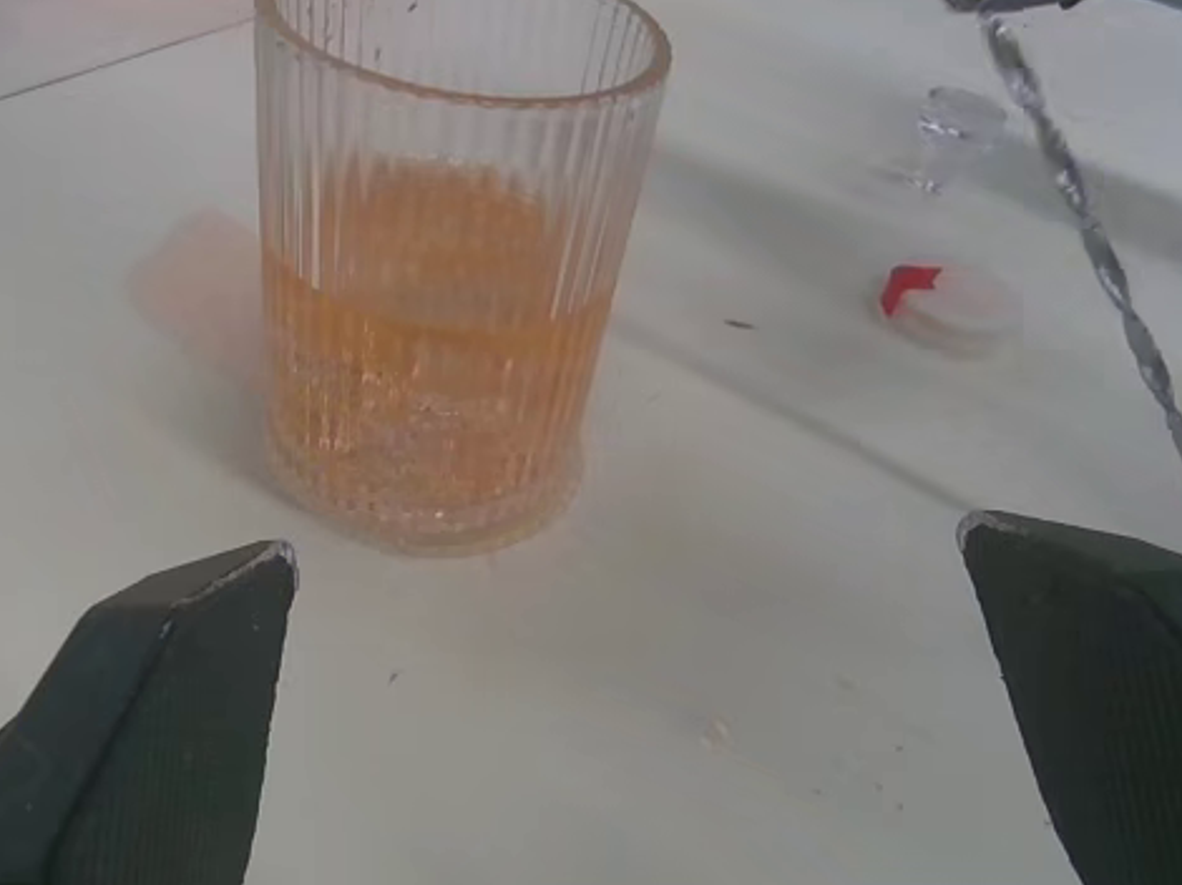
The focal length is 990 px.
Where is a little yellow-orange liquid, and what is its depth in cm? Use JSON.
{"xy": [431, 330], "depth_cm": 17.0}
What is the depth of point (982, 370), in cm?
28.0
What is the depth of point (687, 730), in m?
0.180
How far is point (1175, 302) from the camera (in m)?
0.327
